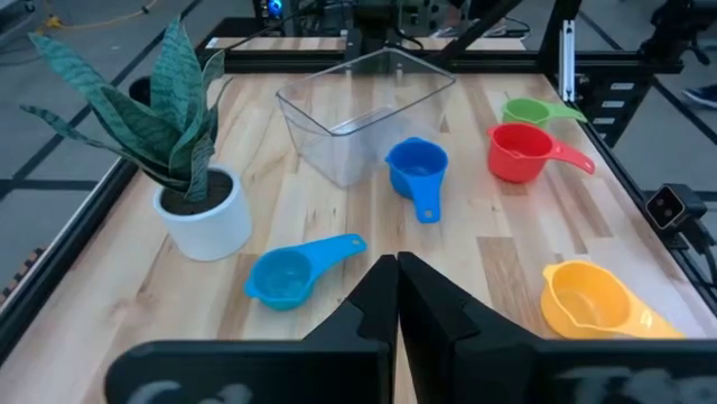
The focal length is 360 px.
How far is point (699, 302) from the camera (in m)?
0.393
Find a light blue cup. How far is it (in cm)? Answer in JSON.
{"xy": [287, 269], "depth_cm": 40.2}
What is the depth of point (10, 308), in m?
0.373
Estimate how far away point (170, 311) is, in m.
0.389
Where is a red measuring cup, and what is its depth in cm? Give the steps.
Location: (523, 146)
Edge pixels: (489, 152), (582, 152)
Span in the image = 582 - 489 = 93 px
Physical span ~ 12.7 cm
Distance from the camera = focal length * physical span / span in the image = 360 * 12.7 / 93 = 49.2 cm
